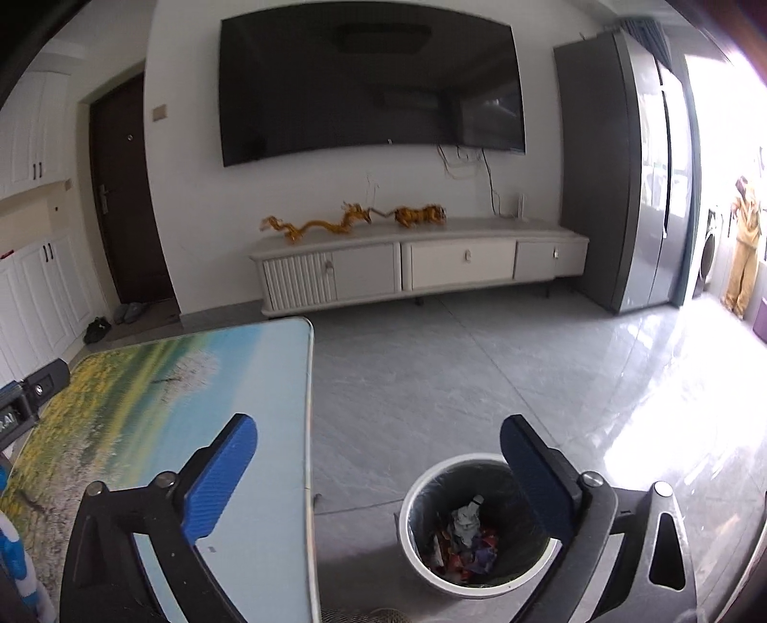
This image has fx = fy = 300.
> I'd like to know the width of the low white TV cabinet near (460,261). Answer in centimeters.
32.4cm
> Which is further into the scene, the white round bin near (415,499) or the low white TV cabinet near (460,261)?
the low white TV cabinet
> Which sits closer to the camera, the table near (269,393) or the big dark screen near (369,82), in this frame?
the table
